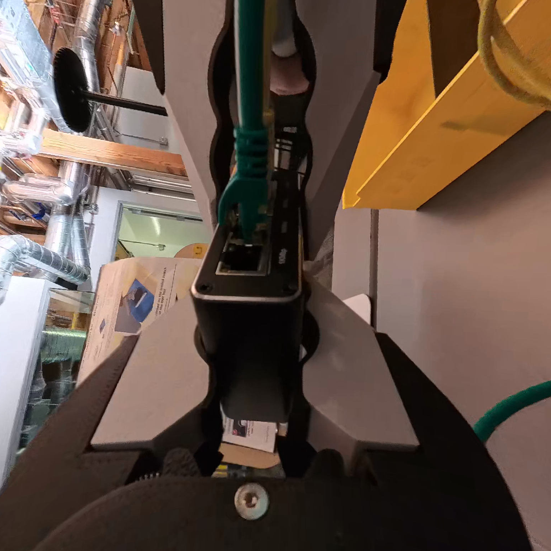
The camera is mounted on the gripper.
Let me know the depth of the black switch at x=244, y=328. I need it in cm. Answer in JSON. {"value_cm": 7.4}
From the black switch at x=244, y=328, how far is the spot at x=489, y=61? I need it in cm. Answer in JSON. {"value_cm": 23.6}
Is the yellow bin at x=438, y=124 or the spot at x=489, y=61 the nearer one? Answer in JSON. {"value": "spot at x=489, y=61"}
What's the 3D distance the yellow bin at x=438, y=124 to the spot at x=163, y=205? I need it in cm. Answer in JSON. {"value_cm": 437.4}
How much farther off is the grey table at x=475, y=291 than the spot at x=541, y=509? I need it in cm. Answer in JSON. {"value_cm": 9.3}
